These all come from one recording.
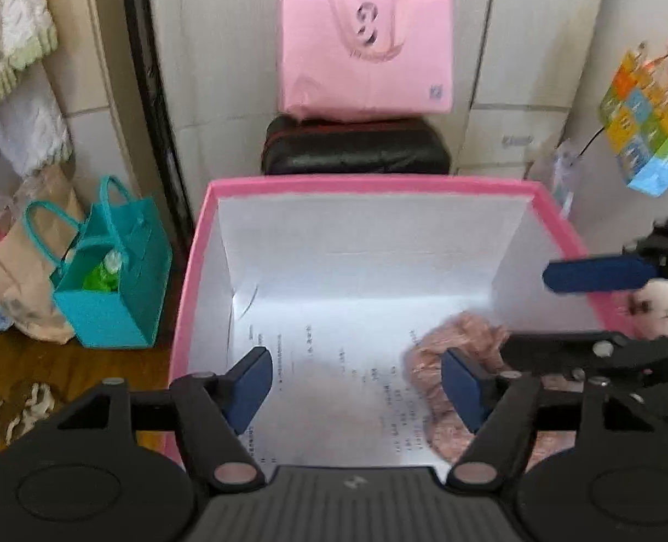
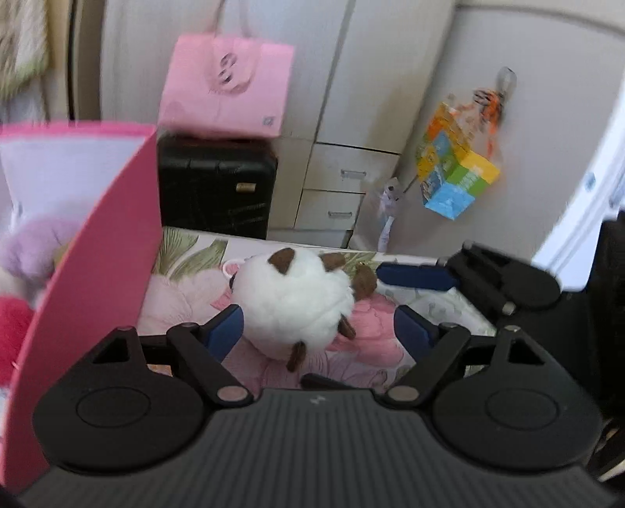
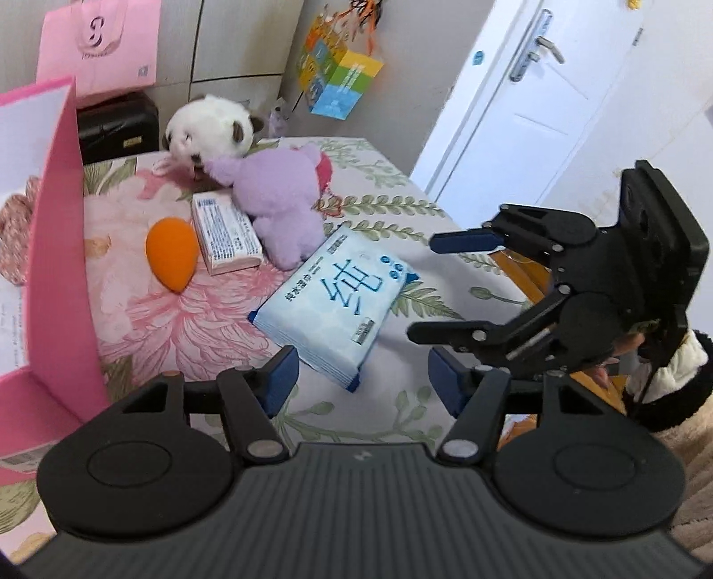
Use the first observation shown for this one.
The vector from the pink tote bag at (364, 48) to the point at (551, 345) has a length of 0.661 m.
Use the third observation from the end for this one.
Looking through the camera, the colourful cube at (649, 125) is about 0.584 m away.
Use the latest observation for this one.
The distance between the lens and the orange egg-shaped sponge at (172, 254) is 0.193 m.
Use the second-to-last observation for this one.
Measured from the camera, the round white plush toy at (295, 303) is 0.166 m away.
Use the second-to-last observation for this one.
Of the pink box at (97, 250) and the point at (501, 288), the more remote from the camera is the point at (501, 288).
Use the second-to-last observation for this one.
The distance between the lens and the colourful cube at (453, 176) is 0.602 m.
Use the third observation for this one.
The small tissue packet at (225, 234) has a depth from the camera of 0.230 m.
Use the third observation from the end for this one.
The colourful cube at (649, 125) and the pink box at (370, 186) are 0.732 m apart.
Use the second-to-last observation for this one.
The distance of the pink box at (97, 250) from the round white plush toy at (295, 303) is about 0.113 m.
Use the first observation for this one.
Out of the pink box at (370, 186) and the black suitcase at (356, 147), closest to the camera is the pink box.
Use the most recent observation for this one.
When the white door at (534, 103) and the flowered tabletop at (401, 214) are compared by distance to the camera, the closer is the flowered tabletop.
